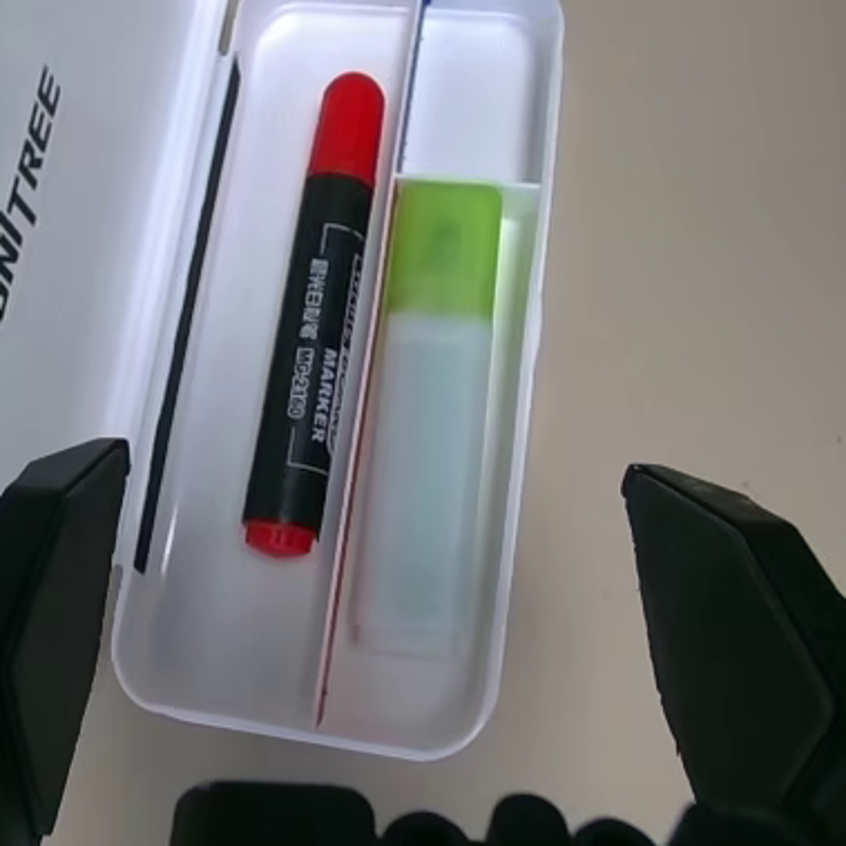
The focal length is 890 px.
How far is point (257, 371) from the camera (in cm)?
22.0
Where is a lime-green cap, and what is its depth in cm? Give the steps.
Position in the image: (447, 222)
Endpoints: (391, 244), (497, 254)
Size in pixels = sqrt((497 - 391)**2 + (254 - 244)**2) = 106 px
Real size ~ 2.6 cm
Depth = focal length * real size / size in pixels = 890 * 2.6 / 106 = 21.8 cm
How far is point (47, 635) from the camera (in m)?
0.090
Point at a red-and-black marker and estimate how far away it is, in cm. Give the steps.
Position in the image: (284, 503)
Endpoints: (282, 309), (353, 321)
Size in pixels = sqrt((353 - 282)**2 + (321 - 309)**2) = 72 px
Real size ~ 1.7 cm
Depth = focal length * real size / size in pixels = 890 * 1.7 / 72 = 21.0 cm
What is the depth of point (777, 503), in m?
0.200
